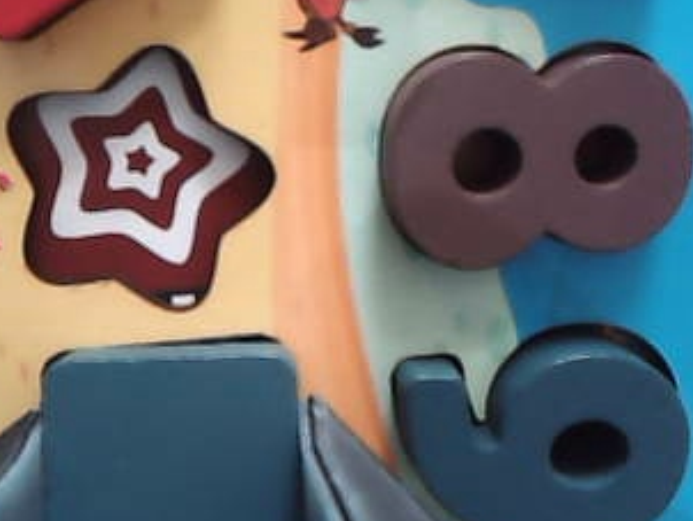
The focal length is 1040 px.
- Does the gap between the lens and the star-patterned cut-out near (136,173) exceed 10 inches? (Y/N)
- N.
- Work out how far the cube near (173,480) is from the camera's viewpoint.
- 4.6 inches.
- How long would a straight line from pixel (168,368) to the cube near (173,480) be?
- 0.5 inches.
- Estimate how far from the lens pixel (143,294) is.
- 5.7 inches.
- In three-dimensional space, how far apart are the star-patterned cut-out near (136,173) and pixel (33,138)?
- 0.6 inches.
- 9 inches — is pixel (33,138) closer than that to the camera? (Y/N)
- Y.
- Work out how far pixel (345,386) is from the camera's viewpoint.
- 5.9 inches.
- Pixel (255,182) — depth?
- 5.7 inches.
